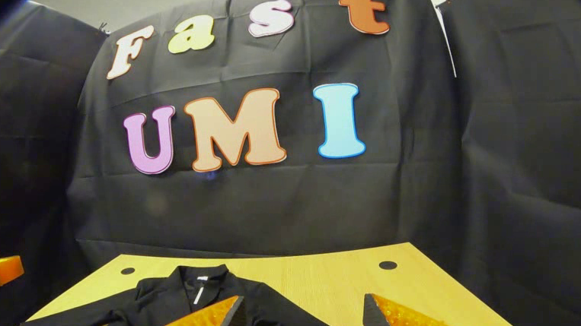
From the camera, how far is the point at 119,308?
15.62 inches

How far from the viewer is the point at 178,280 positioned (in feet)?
1.822

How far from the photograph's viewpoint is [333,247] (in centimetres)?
86.7

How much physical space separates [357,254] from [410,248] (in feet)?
0.609

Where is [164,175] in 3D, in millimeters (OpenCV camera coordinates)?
(-516, 36, 937)

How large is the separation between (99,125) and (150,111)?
1.092 feet

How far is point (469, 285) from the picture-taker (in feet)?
2.392

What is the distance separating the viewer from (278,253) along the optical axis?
2.909ft

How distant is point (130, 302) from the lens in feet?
1.415

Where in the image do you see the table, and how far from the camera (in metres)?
(336, 289), 0.515 metres

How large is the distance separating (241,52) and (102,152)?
2.653ft

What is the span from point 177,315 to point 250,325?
0.169m

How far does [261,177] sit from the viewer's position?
2.996 ft

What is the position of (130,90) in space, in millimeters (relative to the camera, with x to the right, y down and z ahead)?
(-735, -421, 954)

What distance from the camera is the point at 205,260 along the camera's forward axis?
0.744 meters

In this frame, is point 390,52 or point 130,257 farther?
point 390,52
